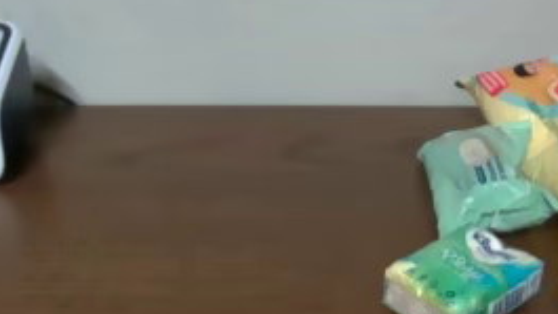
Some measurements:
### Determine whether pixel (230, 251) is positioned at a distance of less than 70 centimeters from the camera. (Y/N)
Y.

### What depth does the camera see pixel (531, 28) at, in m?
The depth is 0.588 meters.

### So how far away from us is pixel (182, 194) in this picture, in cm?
Approximately 48.1 centimeters.

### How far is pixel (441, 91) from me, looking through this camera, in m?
0.614 meters from the camera.

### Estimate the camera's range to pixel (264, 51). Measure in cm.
Looks like 60.1 centimeters.

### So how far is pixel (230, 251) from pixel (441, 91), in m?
Roughly 0.286 meters in a straight line.

